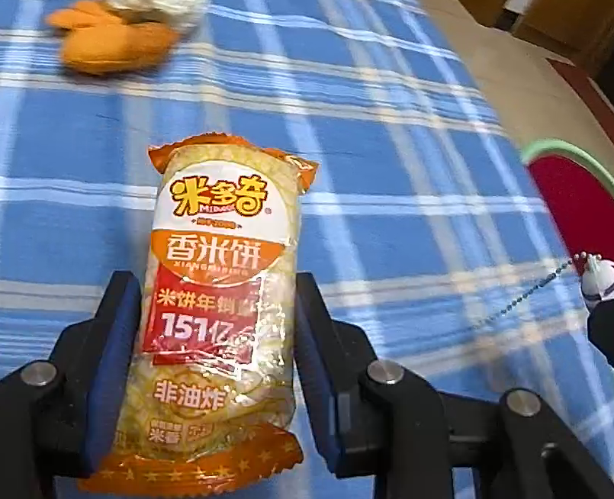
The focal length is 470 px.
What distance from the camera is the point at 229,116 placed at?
22.7 centimetres

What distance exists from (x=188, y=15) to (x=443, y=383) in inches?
8.85

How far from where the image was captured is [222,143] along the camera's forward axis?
0.408 ft

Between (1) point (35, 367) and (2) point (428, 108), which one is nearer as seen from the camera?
(1) point (35, 367)

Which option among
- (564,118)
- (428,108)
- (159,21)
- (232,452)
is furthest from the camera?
(564,118)

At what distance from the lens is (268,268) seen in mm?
110

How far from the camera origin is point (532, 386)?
21.8cm

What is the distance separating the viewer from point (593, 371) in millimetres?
244

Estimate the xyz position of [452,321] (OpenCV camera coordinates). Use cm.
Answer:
(7.1, 3.6, 21.9)

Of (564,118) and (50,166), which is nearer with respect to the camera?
(50,166)

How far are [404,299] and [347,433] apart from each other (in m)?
0.143

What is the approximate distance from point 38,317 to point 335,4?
0.312 meters

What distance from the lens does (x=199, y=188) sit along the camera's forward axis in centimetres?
11.5

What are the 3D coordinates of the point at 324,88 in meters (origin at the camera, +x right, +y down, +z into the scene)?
(0.012, -0.095, 0.270)

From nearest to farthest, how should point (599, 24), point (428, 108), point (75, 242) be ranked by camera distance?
point (75, 242) → point (428, 108) → point (599, 24)

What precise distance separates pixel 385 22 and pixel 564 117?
194.4cm

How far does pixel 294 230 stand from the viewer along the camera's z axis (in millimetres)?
120

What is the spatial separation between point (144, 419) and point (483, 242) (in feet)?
0.702

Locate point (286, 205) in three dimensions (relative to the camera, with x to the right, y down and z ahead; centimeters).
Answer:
(-0.5, -1.1, 12.0)

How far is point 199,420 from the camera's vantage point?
95 millimetres

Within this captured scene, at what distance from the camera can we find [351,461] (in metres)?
0.073

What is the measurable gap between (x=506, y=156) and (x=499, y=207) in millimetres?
58

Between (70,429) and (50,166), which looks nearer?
(70,429)
